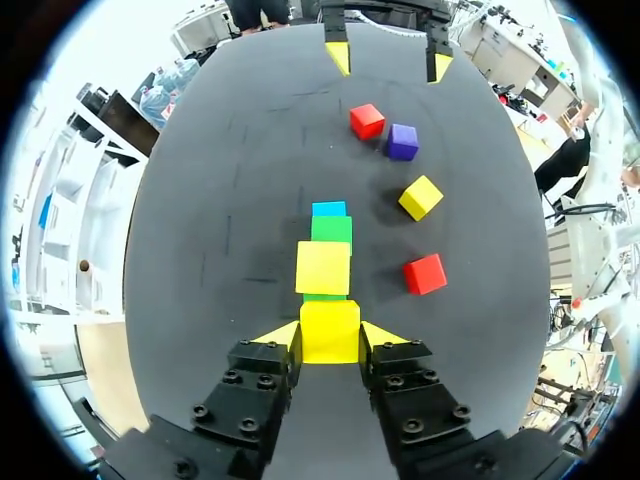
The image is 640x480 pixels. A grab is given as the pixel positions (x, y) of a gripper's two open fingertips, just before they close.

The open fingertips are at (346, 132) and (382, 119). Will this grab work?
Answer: Yes

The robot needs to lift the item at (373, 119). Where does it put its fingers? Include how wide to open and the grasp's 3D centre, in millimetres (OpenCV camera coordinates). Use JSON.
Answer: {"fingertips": [[336, 133], [392, 121]], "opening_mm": 77, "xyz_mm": [45, -148, 231]}

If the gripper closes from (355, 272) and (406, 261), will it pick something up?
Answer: No

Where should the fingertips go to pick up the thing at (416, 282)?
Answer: [[395, 283], [443, 266]]

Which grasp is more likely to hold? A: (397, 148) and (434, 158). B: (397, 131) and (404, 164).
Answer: B

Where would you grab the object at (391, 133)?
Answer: [[379, 144], [419, 149]]

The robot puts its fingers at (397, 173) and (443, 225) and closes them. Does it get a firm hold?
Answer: Yes

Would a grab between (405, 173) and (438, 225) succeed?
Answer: Yes

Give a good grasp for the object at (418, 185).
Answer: [[393, 179], [438, 227]]

